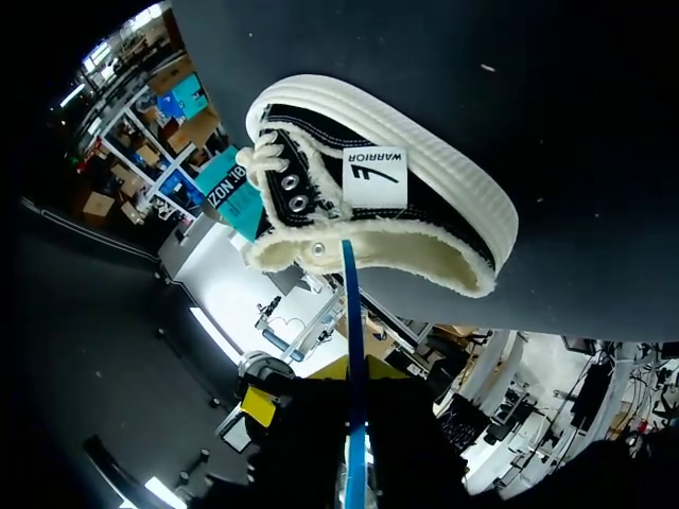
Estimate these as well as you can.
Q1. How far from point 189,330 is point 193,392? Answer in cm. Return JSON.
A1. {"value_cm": 108.3}

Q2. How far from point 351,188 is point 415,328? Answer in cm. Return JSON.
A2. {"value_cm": 146.2}

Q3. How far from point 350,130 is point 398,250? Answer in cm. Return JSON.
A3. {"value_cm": 9.1}

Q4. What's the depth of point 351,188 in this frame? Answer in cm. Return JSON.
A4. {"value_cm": 11.0}

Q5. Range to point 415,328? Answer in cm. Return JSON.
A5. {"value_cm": 144.2}

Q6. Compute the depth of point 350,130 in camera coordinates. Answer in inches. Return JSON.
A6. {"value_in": 4.5}

